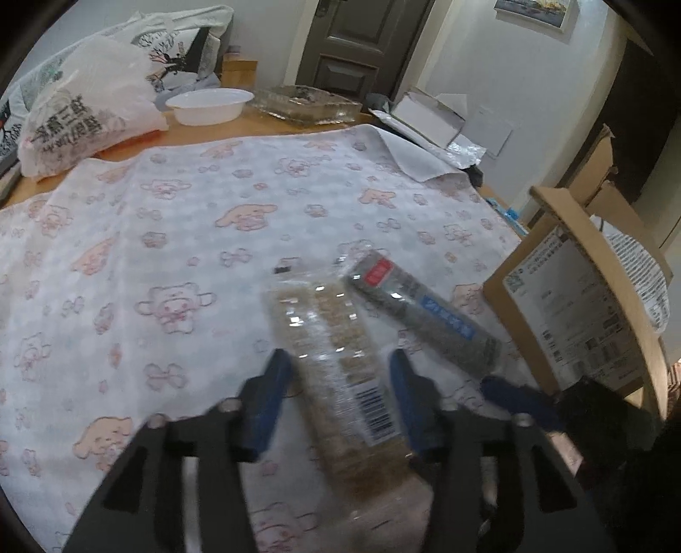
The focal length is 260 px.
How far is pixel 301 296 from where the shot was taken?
0.16 m

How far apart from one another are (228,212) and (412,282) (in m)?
0.15

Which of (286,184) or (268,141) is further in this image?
(268,141)

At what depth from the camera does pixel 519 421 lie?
0.07 metres

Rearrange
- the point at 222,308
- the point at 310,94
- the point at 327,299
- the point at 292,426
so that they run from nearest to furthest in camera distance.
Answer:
the point at 292,426
the point at 222,308
the point at 327,299
the point at 310,94

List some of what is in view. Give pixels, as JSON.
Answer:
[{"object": "white bowl", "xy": [209, 104]}, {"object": "cardboard box", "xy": [566, 306]}, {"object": "glass tray", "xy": [304, 101]}, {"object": "white plastic bag", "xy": [85, 114]}]

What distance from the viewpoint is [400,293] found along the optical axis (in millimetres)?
168

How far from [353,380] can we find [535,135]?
168.3cm

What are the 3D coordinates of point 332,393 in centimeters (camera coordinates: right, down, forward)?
(-0.4, 5.3, 12.5)

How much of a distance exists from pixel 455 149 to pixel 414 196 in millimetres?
284

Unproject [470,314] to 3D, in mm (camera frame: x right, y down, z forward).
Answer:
(103, 21, 187)

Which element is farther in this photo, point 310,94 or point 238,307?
point 310,94

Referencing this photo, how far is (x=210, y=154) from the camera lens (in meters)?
0.23

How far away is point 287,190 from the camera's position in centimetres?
22.2

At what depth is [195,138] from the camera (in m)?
0.26

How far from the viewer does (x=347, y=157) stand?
29.9 centimetres

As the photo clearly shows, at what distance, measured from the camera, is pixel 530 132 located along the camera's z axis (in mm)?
1003

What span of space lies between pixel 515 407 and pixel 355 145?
1.176ft
